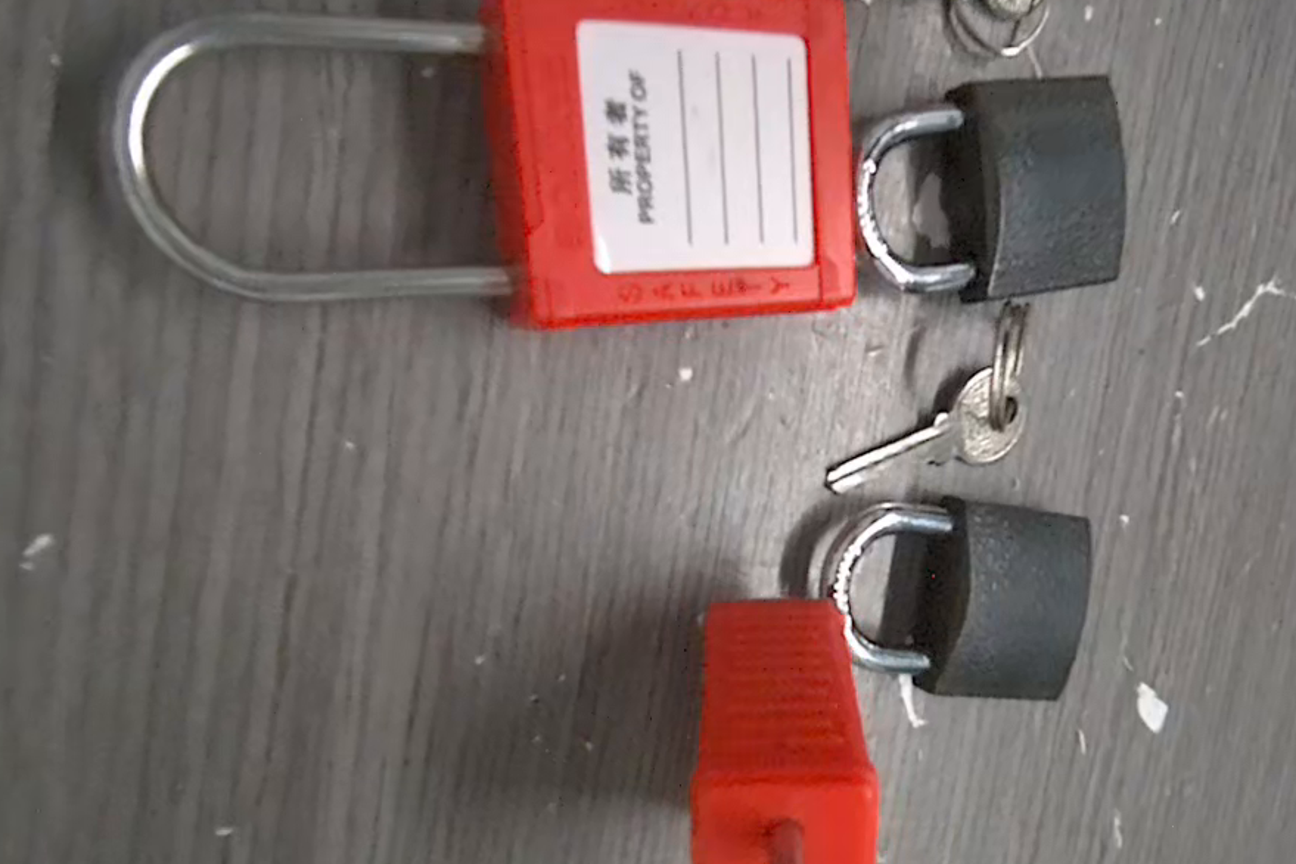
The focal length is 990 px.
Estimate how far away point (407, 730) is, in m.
0.140
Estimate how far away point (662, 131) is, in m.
0.123
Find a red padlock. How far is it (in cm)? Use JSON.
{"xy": [780, 817], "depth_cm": 10.5}
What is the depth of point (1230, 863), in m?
0.224
